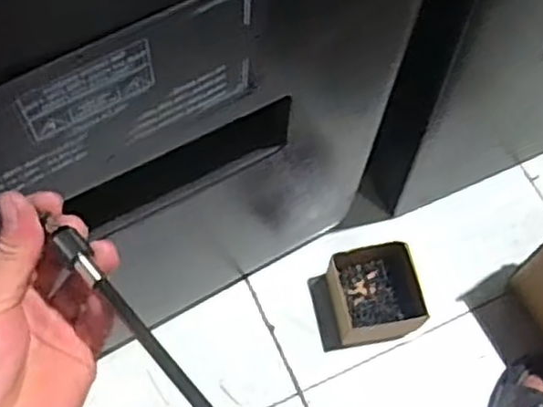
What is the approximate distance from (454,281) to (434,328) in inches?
2.64

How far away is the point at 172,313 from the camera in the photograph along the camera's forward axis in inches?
33.48

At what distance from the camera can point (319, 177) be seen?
34.27 inches

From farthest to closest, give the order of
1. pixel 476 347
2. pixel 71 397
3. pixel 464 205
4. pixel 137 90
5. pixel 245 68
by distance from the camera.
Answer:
pixel 464 205, pixel 476 347, pixel 245 68, pixel 137 90, pixel 71 397

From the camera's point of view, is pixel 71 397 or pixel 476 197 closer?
pixel 71 397

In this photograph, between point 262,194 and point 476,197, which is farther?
point 476,197

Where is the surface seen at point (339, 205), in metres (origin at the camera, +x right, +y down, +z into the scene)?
(0.083, 0.003, 0.867)

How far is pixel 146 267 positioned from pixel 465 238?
427 mm

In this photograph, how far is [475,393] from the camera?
0.853 meters

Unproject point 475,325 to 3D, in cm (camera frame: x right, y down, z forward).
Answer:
(24.8, 14.8, 86.2)

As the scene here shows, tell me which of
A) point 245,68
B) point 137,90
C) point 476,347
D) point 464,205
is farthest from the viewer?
point 464,205

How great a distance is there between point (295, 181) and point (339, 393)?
0.272 metres

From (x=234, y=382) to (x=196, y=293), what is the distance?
118 millimetres

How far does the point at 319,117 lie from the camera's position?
0.846 meters

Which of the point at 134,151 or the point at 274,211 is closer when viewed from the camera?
the point at 134,151

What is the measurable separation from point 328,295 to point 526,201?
312 mm

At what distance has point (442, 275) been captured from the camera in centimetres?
92.8

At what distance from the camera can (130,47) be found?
39.0 cm

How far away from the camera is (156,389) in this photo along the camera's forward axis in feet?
2.680

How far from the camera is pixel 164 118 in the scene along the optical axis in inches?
18.48

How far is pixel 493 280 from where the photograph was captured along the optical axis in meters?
0.882

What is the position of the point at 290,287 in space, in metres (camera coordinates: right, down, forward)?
(0.024, 0.104, 0.884)

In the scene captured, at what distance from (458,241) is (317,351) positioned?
264 millimetres
